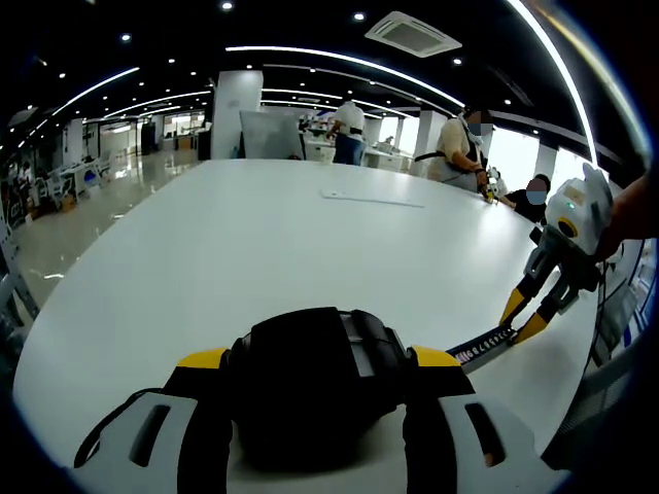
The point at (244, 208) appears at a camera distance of 40.0 centimetres.
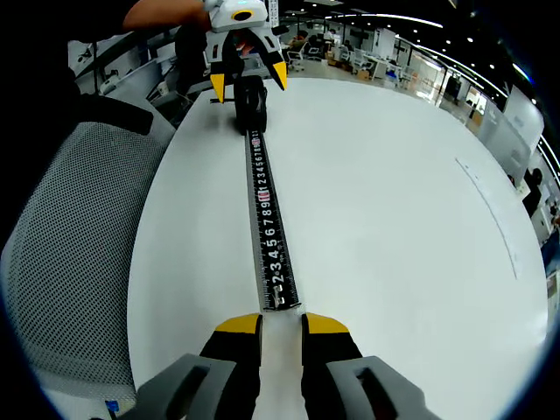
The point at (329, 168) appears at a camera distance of 20.9 centimetres.
